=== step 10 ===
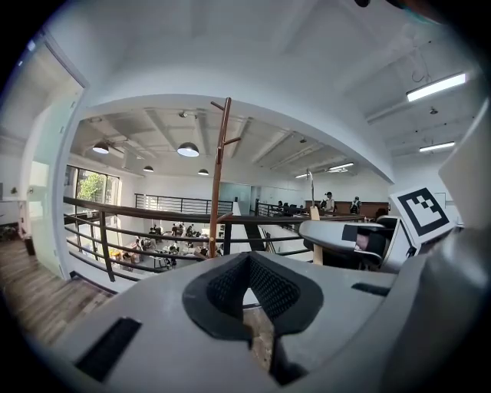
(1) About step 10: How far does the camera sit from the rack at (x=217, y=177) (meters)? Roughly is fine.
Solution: 0.6 m.
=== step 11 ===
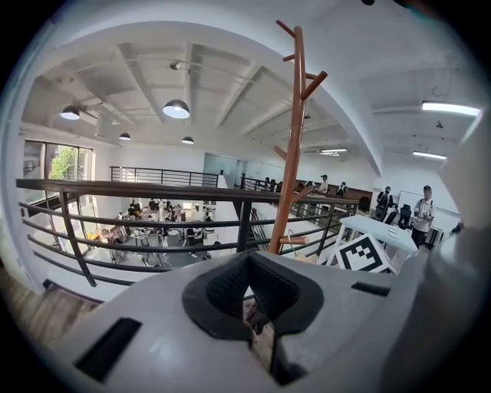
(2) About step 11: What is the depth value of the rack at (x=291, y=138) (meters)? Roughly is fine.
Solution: 0.3 m.
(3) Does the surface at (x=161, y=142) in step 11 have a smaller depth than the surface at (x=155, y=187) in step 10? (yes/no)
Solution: Yes.
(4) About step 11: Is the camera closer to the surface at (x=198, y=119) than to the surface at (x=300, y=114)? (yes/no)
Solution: No.
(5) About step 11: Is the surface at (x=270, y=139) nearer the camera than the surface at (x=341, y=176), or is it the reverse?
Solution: The surface at (x=341, y=176).
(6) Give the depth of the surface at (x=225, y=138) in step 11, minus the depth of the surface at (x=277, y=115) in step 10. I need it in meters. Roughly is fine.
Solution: 4.5 m.
